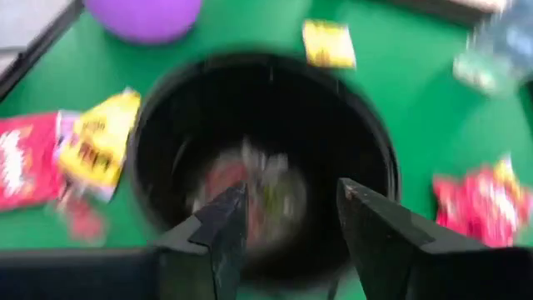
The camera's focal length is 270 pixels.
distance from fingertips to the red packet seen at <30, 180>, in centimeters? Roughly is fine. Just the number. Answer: 26
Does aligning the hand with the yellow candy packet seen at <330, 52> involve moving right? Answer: Yes
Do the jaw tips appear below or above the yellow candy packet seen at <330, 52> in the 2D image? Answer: Below
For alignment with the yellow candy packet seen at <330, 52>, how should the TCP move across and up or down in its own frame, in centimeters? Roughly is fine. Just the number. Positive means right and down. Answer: 9, -5
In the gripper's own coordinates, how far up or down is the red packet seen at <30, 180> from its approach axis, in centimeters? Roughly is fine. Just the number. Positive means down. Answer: 6
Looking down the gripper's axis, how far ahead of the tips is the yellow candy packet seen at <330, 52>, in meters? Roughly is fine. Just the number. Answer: 0.34
